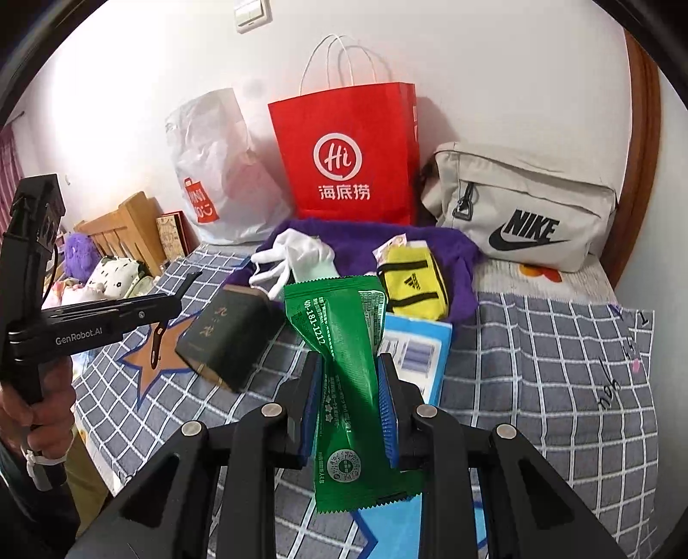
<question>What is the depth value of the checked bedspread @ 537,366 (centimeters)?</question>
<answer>24.8 centimeters</answer>
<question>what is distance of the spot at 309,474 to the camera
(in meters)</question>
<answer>0.206 meters</answer>
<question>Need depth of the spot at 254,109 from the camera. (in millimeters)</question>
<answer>469 millimeters</answer>
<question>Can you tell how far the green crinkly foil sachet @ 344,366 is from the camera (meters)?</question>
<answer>0.115 meters</answer>
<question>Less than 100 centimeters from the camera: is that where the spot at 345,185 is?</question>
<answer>yes</answer>
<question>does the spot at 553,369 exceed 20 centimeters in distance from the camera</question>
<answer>yes</answer>
